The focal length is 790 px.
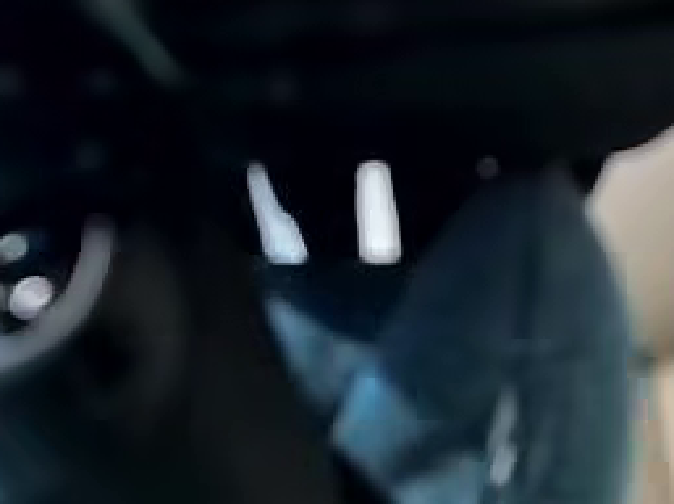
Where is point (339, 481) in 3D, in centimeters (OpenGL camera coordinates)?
(0.0, -2.2, -7.4)

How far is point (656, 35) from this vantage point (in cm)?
5.5

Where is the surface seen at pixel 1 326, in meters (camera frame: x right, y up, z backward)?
(-0.022, -0.005, -0.054)

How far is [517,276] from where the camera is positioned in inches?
3.70

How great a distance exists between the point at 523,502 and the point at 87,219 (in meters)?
0.07

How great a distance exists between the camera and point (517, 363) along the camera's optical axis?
3.55 inches

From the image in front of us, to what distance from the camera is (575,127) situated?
2.51 inches

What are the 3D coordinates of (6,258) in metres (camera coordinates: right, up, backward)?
(-0.023, -0.001, -0.058)

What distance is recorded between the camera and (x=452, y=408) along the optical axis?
0.10m

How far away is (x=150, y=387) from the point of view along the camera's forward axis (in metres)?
0.05

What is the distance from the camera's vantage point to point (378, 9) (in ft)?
0.17

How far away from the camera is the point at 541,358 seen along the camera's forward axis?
8.9 cm

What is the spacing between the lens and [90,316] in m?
0.05
